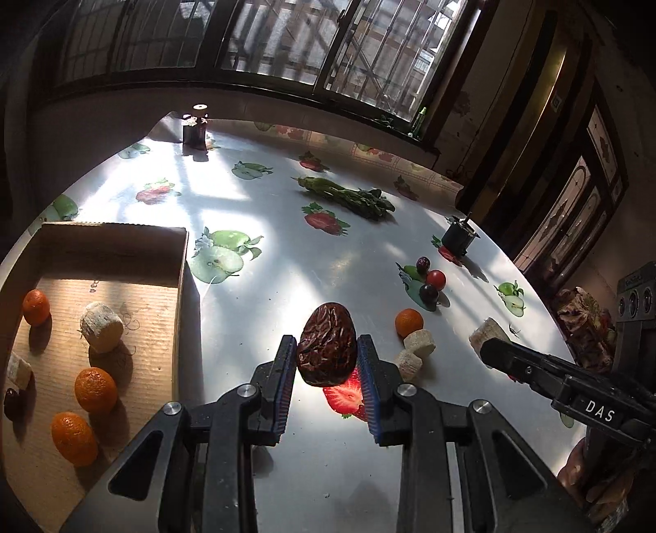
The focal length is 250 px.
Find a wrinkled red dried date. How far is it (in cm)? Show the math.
Pixel: (326, 356)
Edge pixels: (298, 344), (356, 344)
Apparent size = 356 - 298 = 58 px
Real size ≈ 2.6 cm
Depth = focal length * real size / apparent size = 250 * 2.6 / 58 = 11.2 cm
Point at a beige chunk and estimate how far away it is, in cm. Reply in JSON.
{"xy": [408, 363], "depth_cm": 20.3}
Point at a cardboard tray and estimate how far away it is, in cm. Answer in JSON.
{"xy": [130, 267], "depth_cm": 19.4}
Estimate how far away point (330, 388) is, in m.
0.19
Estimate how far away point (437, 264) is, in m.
0.41
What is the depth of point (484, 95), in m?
0.98
